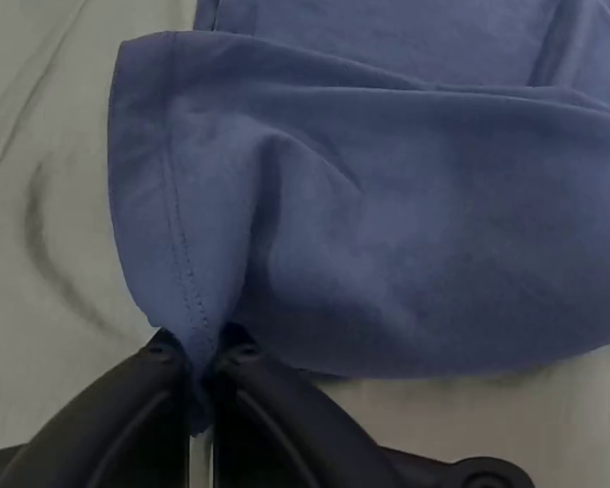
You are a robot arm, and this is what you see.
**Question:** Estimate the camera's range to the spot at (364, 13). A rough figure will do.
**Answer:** 17cm

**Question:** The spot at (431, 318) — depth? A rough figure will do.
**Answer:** 11cm

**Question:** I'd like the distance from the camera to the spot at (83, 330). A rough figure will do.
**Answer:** 11cm

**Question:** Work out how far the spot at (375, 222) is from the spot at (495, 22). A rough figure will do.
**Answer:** 15cm

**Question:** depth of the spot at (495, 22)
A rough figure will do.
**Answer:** 18cm

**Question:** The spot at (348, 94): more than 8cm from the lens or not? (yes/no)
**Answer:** yes

